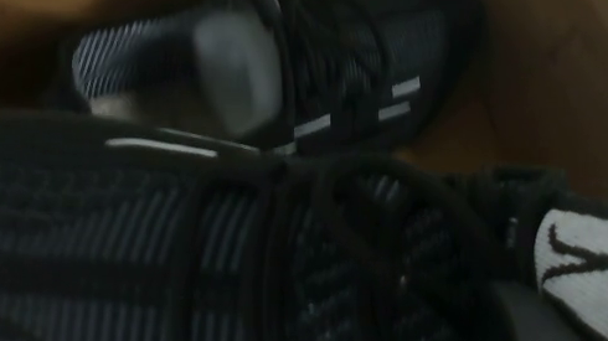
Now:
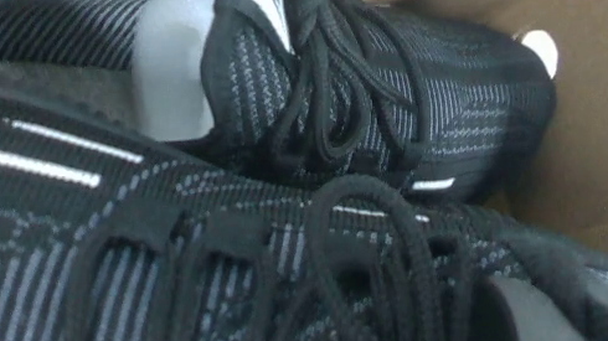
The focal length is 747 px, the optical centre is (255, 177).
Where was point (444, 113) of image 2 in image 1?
[400, 42]
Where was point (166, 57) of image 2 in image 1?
[217, 61]
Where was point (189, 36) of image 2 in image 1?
[227, 45]
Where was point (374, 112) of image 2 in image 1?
[351, 56]
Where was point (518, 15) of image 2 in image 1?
out of view
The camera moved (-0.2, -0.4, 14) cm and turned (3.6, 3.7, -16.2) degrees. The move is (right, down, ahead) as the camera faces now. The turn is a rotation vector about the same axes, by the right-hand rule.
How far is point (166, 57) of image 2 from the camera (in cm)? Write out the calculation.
Same point in image 1: (217, 61)
Lens distortion: small
Corrected for the turn = (217, 61) rotated by (-3.6, -3.7, 16.2) degrees = (197, 95)
Shift in y = 95 − 57 = 38 px
Pixels from centre = 95 − 177 = -82 px
Depth = (focal length × move down − pixels from centre × move ahead) / shift = (747 × (-0.4) − (-82) × 14) / 38 = (-298.8 − (-1148)) / 38 = 849.2 / 38 = 22.3 cm
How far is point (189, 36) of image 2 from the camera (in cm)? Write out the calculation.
Same point in image 1: (227, 45)
Lens distortion: small
Corrected for the turn = (227, 45) rotated by (-3.6, -3.7, 16.2) degrees = (211, 83)
Shift in y = 83 − 36 = 47 px
Pixels from centre = 83 − 177 = -94 px
Depth = (focal length × move down − pixels from centre × move ahead) / shift = (747 × (-0.4) − (-94) × 14) / 47 = (-298.8 − (-1316)) / 47 = 1017.2 / 47 = 21.6 cm
